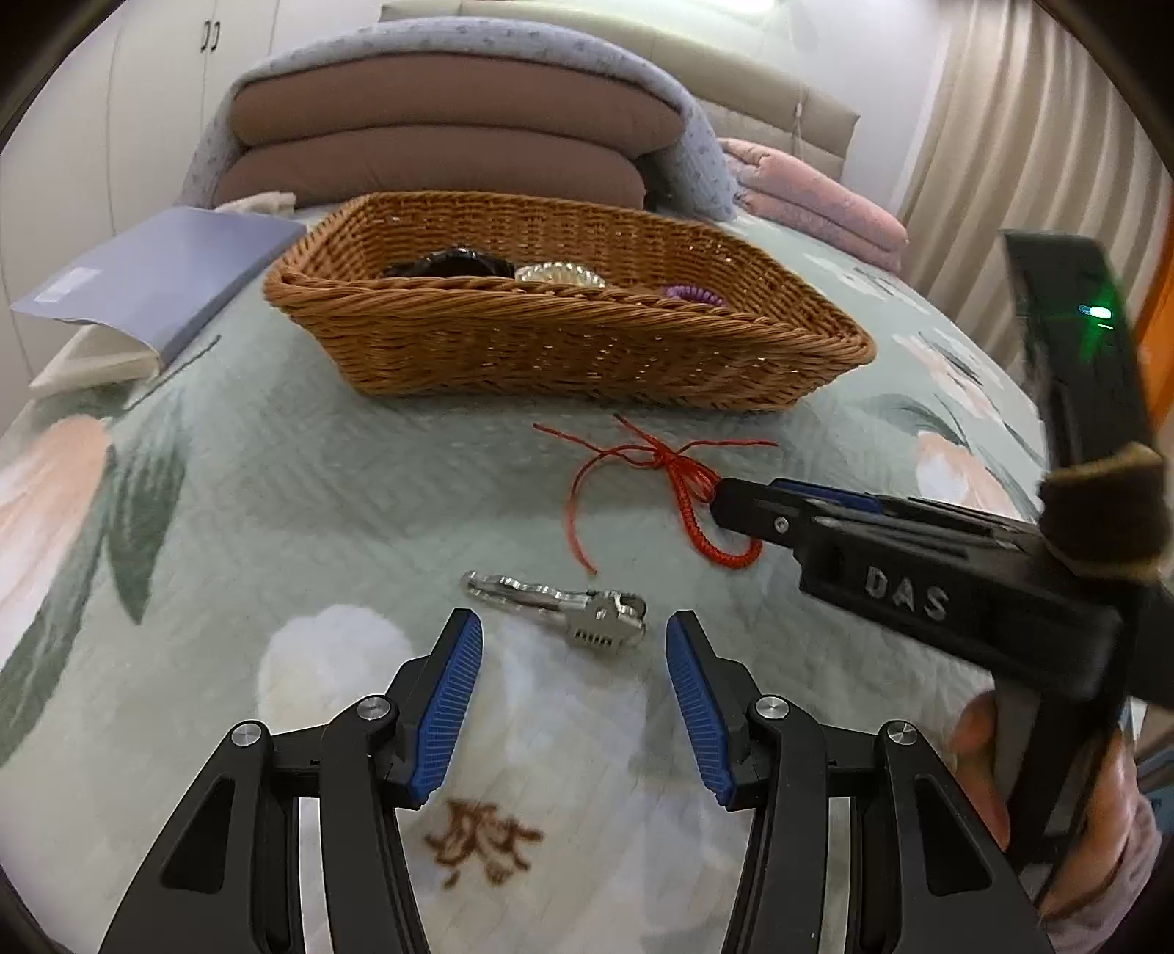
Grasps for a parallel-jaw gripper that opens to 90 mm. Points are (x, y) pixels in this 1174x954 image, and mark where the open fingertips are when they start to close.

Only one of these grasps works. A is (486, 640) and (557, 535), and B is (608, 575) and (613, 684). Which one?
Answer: B

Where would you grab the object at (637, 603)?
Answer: [[599, 556], [613, 705]]

